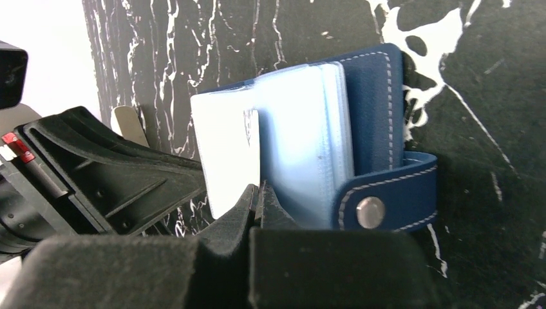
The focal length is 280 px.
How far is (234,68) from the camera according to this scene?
18.7 centimetres

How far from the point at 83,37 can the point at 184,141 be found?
0.452 metres

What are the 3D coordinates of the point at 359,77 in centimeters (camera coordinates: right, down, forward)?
(3.5, -3.2, 11.3)

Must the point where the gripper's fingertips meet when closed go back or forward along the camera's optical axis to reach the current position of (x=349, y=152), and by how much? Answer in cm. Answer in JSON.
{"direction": "back", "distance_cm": 3.5}

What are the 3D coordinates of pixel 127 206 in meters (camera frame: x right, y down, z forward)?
(-0.109, 0.037, 0.208)

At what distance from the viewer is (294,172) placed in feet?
0.420

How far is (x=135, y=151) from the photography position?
0.216 metres

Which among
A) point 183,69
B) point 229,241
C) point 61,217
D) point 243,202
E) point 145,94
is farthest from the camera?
point 145,94

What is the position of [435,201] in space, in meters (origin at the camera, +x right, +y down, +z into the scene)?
(0.058, 0.016, 0.099)

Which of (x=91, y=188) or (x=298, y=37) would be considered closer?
(x=298, y=37)

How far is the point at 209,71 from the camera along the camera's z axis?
21.1cm

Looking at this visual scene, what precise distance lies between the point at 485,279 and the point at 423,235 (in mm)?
23

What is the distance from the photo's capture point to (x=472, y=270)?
100 millimetres

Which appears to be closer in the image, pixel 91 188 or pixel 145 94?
pixel 91 188

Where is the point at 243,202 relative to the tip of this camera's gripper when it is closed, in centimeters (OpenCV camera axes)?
(-0.4, 0.1, -3.7)

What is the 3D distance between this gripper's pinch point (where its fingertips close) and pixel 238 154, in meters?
0.022

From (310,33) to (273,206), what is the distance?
0.085 m

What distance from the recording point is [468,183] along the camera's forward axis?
9.6 centimetres

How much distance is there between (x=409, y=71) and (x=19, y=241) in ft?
0.883

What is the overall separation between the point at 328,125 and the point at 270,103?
0.033m

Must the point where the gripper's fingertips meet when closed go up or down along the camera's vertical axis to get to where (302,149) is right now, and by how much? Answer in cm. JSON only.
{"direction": "up", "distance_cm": 2.1}

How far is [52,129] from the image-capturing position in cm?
18.1

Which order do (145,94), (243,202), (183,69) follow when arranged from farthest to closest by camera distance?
(145,94)
(183,69)
(243,202)

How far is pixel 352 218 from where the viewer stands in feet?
0.291

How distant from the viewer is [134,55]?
0.335m

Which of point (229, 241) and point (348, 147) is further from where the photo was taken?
point (348, 147)

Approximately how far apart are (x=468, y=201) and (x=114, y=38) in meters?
0.453
